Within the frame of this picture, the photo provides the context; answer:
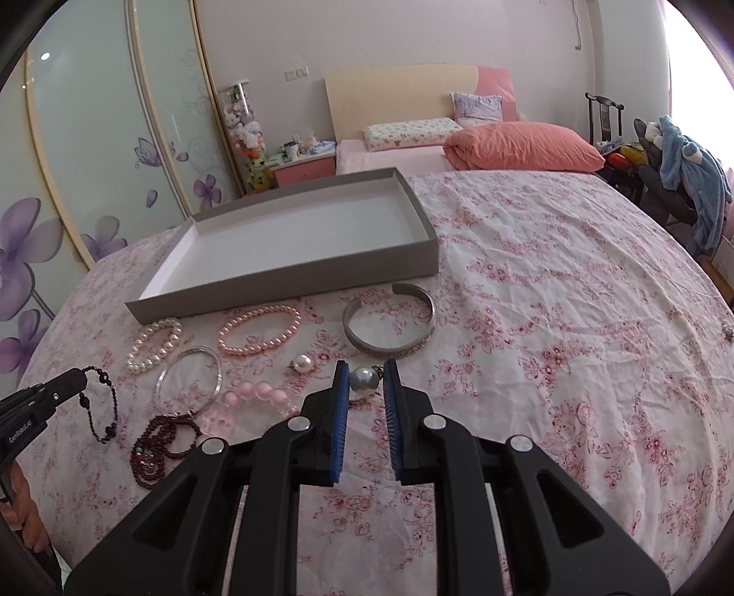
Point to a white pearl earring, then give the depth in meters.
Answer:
[303,363], 0.176 meters

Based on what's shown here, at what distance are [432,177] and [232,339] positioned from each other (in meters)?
0.357

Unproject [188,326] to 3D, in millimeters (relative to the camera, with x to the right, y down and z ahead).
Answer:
(-172, 28, 234)

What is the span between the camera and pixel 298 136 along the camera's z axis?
191.4 centimetres

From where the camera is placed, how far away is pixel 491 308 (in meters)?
0.195

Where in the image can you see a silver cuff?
(390,351)

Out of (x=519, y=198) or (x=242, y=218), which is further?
(x=242, y=218)

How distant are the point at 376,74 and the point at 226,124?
1165mm

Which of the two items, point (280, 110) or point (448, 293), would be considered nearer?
point (448, 293)

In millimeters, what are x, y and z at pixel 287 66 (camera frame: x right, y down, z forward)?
(-591, -1730, 1532)

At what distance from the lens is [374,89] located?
1.657 m

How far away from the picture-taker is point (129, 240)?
93.6 centimetres

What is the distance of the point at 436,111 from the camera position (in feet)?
5.780

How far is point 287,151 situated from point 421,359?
6.747 feet

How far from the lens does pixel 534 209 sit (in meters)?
0.296

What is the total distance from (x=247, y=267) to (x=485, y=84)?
2336mm

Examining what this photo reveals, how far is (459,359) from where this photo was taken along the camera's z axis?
170mm

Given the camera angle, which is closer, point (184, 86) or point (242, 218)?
point (242, 218)

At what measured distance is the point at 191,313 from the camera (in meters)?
0.239
